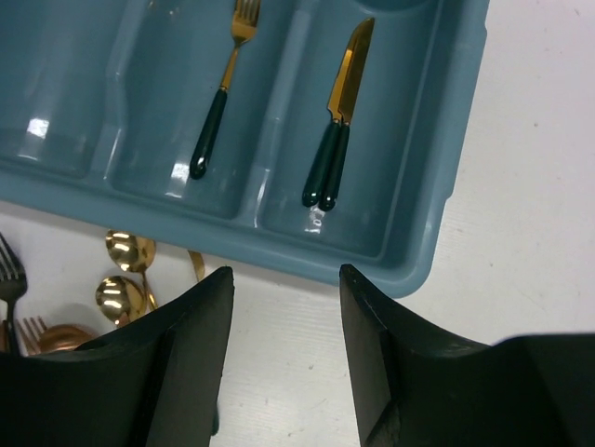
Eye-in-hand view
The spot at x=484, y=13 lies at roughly 27.9 centimetres from the camera.
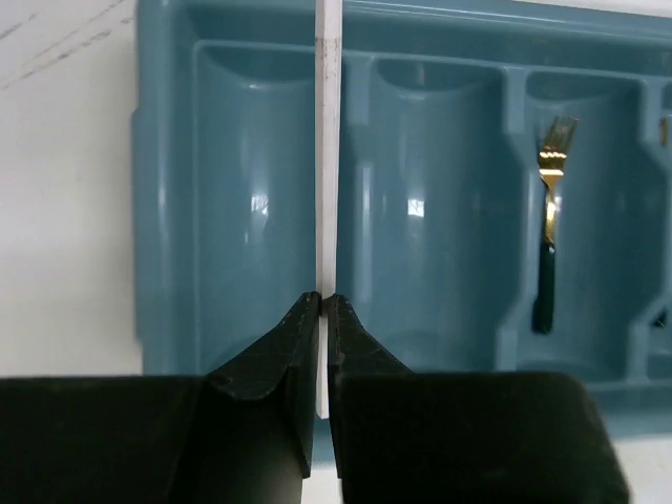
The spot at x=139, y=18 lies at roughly 23.2 centimetres from the camera.
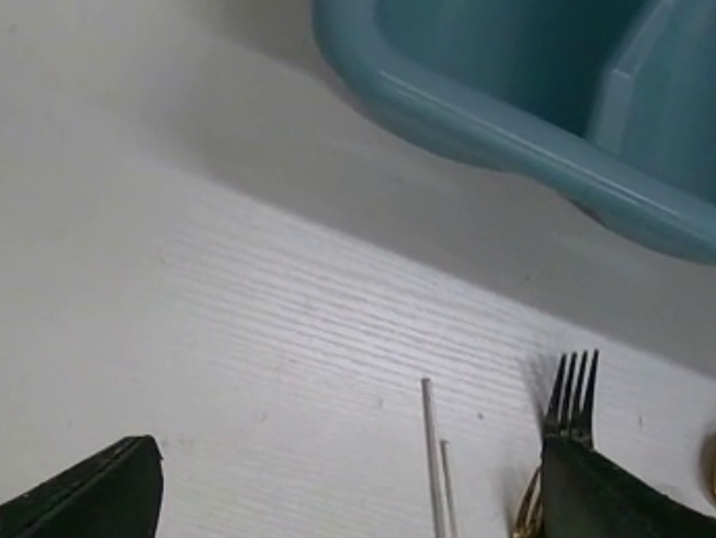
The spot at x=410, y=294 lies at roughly 35.5 centimetres from the camera.
